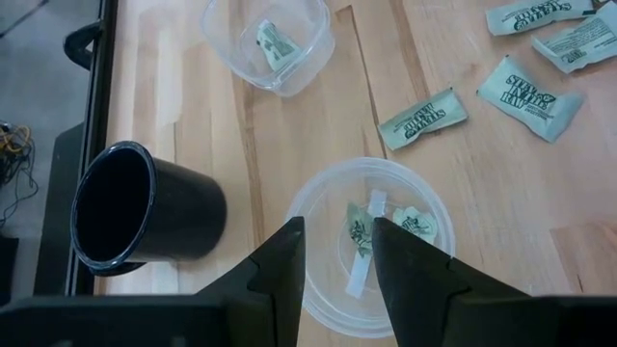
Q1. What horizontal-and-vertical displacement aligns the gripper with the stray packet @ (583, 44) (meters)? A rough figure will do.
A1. 0.17 m right and 0.07 m up

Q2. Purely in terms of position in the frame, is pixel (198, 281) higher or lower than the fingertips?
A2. lower

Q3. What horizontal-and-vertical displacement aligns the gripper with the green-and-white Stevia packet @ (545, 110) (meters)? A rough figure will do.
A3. 0.14 m right and 0.03 m up

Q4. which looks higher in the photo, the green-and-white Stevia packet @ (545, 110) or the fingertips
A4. the green-and-white Stevia packet @ (545, 110)

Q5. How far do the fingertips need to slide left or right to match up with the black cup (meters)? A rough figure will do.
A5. 0.13 m left

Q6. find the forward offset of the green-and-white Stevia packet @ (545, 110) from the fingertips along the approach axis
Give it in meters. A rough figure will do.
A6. 0.11 m

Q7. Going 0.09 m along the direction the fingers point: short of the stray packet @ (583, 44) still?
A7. yes

